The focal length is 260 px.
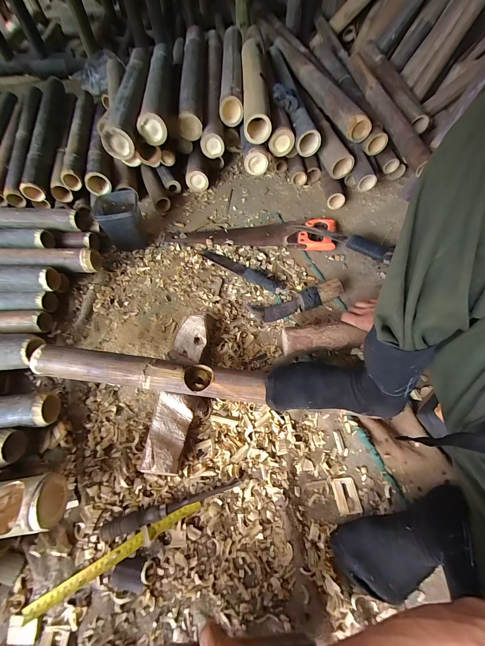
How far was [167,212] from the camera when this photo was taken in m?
0.84

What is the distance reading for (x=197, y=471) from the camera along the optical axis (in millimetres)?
493

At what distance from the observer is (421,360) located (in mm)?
332

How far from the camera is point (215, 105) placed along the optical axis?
35.20 inches

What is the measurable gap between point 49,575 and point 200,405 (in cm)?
34.6

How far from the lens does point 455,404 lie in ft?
1.17

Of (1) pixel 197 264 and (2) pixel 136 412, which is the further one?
(1) pixel 197 264

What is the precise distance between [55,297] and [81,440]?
0.36m

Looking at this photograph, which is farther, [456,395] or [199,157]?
[199,157]

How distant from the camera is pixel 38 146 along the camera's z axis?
0.79 m

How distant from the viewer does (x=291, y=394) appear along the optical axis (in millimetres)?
459

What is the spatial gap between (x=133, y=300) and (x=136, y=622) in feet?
1.97

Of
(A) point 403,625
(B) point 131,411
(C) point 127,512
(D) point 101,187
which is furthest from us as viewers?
(D) point 101,187

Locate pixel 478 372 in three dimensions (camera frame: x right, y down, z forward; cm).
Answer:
(27.1, 5.7, 30.1)

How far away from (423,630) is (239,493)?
300 mm

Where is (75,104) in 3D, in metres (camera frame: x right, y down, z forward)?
(-0.608, -0.797, 0.951)

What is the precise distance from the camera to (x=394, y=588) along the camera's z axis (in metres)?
0.39

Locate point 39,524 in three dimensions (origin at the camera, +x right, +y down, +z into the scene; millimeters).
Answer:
(-287, 285, 369)

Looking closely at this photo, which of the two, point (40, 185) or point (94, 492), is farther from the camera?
point (40, 185)

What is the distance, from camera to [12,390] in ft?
1.91

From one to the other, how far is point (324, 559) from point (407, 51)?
1.76 metres

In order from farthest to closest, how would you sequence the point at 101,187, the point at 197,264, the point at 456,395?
the point at 101,187 > the point at 197,264 > the point at 456,395

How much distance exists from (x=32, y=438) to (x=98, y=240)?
528 mm
